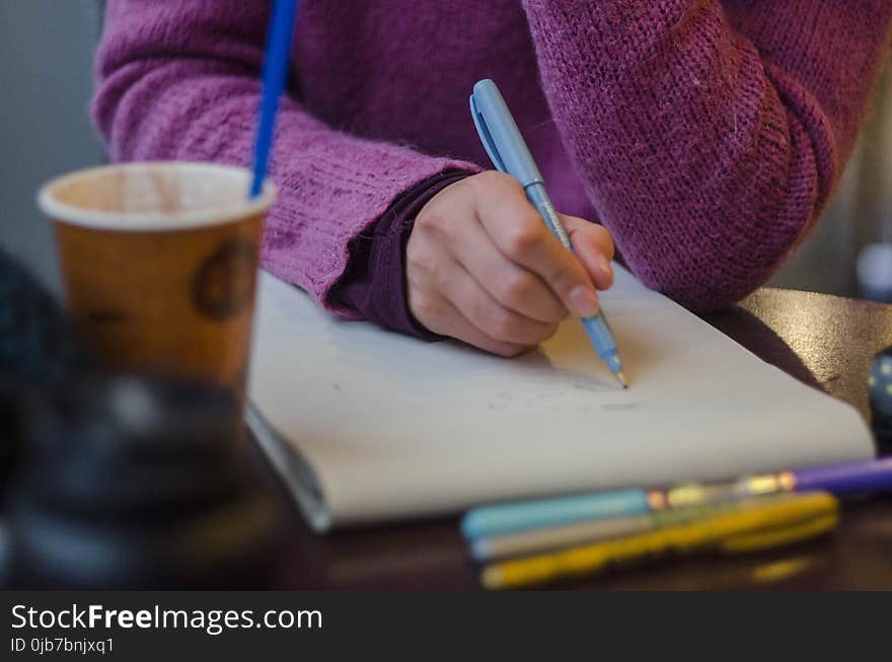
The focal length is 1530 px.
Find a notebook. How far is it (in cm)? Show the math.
Pixel: (521, 413)
Opposite edges: (252, 413), (861, 418)
Span in the image = sqrt((861 - 252)^2 + (418 - 413)^2) = 609 px
True span ≈ 24.0 cm
Distance from the camera = focal length * true span / span in the image = 1530 * 24.0 / 609 = 60.3 cm
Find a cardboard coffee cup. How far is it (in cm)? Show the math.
Pixel: (161, 264)
Opposite edges: (96, 168), (242, 393)
Span in the image = sqrt((242 - 96)^2 + (393 - 168)^2) = 268 px
True span ≈ 8.6 cm
Distance from the camera = focal length * true span / span in the image = 1530 * 8.6 / 268 = 49.1 cm
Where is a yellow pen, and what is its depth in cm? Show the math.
Pixel: (681, 540)
Opposite edges: (480, 580), (836, 510)
Span in the image = sqrt((836 - 480)^2 + (580 - 510)^2) = 363 px
True span ≈ 12.3 cm
Distance from the camera = focal length * true span / span in the image = 1530 * 12.3 / 363 = 51.8 cm
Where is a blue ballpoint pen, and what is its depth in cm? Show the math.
Pixel: (534, 188)
Opposite edges: (479, 81), (625, 385)
Span in the image = sqrt((625 - 479)^2 + (385 - 81)^2) = 337 px
True span ≈ 15.3 cm
Distance from the camera = focal length * true span / span in the image = 1530 * 15.3 / 337 = 69.5 cm
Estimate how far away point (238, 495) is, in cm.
47.5
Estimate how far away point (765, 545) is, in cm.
52.8
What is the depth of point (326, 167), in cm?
78.9
